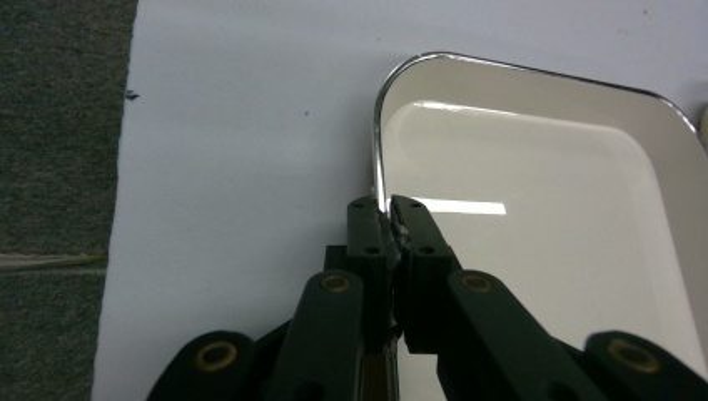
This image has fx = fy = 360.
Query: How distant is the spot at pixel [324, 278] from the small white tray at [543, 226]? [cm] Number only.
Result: 10.3
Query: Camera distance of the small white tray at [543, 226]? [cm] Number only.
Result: 13.7
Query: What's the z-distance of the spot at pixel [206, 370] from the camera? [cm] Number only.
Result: 5.2
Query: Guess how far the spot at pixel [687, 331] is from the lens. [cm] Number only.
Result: 15.4
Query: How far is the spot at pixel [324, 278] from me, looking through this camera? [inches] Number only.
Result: 2.7
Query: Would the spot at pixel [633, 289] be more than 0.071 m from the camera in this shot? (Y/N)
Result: Y
